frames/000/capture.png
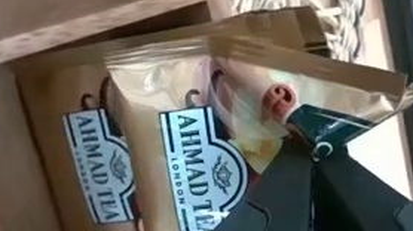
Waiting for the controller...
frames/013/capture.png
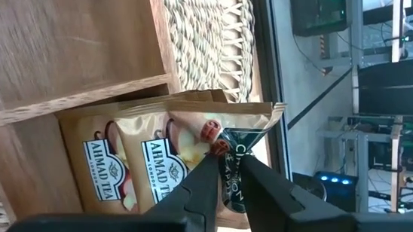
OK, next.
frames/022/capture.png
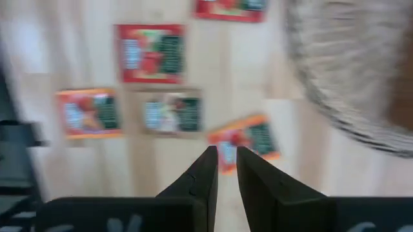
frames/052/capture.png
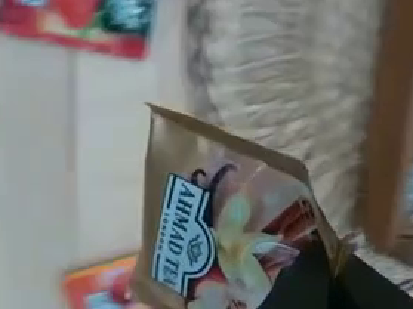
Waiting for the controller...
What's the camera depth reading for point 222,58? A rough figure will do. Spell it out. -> Eleven inches
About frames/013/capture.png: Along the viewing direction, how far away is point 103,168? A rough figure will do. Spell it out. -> Five inches
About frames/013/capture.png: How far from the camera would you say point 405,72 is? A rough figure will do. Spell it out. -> One hundred thirty-three inches
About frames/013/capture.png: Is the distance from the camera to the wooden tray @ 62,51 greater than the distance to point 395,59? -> Nope
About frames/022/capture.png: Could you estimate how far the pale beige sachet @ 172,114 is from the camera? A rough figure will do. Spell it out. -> Ten inches
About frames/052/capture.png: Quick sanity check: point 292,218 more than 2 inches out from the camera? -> Yep
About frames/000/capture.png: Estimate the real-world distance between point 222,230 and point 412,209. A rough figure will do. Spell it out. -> One inch
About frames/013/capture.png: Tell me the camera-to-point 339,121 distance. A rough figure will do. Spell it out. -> One hundred thirty inches
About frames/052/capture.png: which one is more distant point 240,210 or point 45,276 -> Point 45,276
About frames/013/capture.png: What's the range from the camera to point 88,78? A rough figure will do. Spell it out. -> Five inches
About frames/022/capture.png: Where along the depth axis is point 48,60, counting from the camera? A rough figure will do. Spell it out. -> Ten inches
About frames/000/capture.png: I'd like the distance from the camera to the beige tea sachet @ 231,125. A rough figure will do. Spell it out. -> Four inches
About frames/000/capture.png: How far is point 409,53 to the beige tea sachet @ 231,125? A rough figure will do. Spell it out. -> Nine inches
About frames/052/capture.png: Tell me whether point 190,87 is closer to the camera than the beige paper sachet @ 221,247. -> Nope
